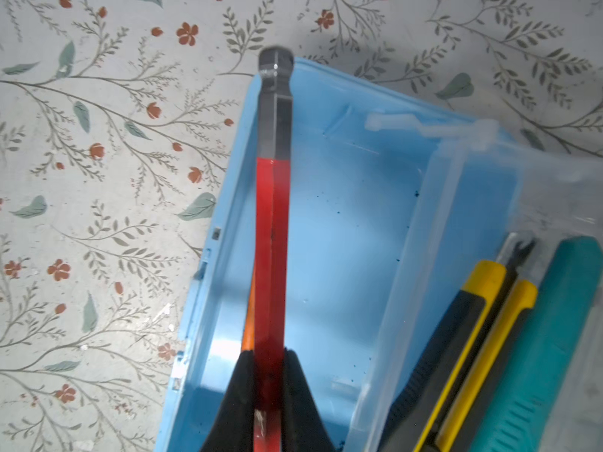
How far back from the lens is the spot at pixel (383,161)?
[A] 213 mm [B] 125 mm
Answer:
A
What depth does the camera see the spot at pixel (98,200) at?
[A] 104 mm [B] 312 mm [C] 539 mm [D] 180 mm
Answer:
D
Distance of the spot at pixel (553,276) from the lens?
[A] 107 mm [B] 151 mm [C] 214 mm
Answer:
B
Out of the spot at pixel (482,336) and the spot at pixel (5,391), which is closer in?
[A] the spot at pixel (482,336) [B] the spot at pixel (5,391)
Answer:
A
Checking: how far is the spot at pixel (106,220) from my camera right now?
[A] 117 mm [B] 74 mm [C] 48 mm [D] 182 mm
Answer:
D
